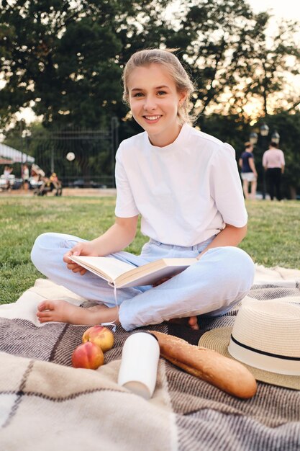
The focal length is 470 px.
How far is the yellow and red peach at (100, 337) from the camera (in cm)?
193.0
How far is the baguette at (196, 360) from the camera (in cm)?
154.6
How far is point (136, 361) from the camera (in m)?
1.470
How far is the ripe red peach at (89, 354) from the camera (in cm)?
170.7
